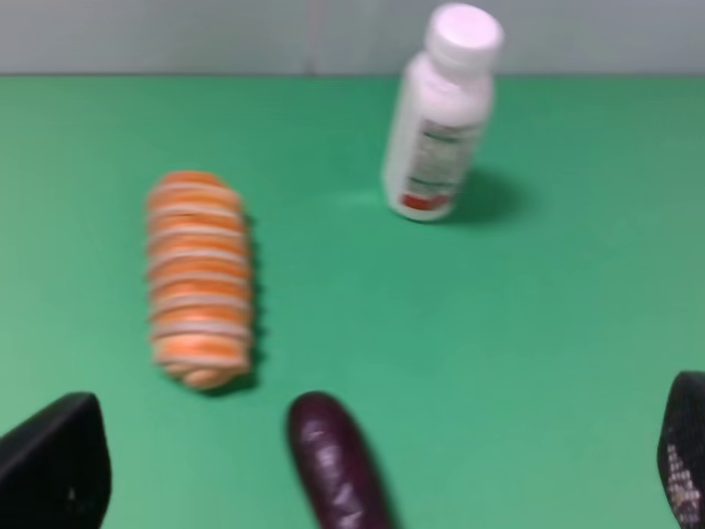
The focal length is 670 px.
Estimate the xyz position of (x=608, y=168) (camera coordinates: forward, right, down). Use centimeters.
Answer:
(50.1, 19.1, -6.8)

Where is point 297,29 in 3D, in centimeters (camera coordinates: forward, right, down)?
(51.0, -4.0, -17.5)

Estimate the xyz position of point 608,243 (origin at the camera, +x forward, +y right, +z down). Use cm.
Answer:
(44.9, 17.1, -1.1)

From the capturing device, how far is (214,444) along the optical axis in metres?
0.327

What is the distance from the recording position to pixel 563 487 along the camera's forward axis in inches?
13.41

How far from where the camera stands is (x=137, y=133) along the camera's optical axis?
0.457m

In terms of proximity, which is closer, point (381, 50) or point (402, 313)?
point (402, 313)

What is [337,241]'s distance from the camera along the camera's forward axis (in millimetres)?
414

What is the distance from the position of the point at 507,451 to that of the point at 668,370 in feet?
0.389

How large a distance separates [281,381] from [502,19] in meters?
0.345

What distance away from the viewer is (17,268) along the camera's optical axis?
371mm

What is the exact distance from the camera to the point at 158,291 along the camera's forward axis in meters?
0.356

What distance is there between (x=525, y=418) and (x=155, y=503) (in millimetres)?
191

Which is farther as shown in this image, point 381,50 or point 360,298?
point 381,50

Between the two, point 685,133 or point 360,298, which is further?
point 685,133

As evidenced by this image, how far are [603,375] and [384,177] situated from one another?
18.0cm

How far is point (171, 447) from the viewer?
1.062 feet

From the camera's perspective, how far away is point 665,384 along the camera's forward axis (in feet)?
1.270

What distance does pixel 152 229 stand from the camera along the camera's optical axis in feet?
1.254

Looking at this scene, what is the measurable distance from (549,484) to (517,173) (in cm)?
22.6

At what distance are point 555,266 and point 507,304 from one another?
1.95 inches
